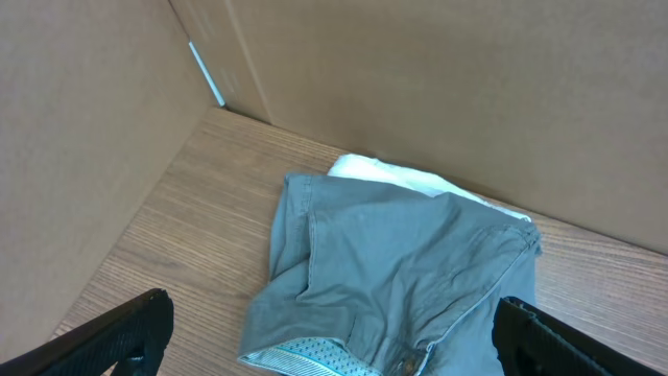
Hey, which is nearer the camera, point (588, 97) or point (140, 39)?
point (588, 97)
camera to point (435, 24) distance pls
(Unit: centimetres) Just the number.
28.7
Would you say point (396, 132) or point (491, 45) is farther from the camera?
point (396, 132)
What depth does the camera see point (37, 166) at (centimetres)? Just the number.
34.8
